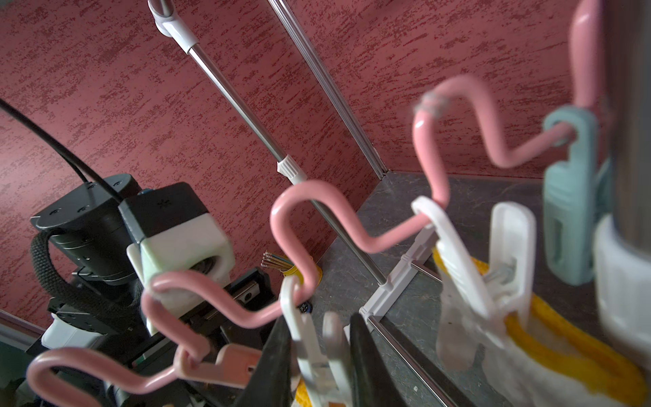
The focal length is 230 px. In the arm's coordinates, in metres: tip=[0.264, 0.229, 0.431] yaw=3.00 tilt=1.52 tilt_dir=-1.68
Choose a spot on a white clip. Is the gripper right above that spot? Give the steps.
White clip: at (337, 387)
Where the gripper would land: (323, 329)
Offset right in the picture ≈ 0.000 m
Offset up in the picture ≈ -0.016 m
Picture right, in the arm's axes = (cos(yaw), sin(yaw)) = (cos(3.00), sin(3.00)) = (-0.990, 0.141)
Picture up, in the arm's axes = (-sin(yaw), cos(yaw)) = (-0.141, -0.990)
Move = offset right × picture right + offset up × picture up = 0.000 × (-0.990, 0.141) + (-0.016) × (-0.141, -0.990) = (0.002, 0.016) m
New position = tip + move = (0.264, 0.229) + (0.002, 0.016) = (0.266, 0.245) m
Length of the move = √(0.002² + 0.016²) = 0.016 m
Lined up (within 0.02 m)? 0.016 < 0.02, so yes
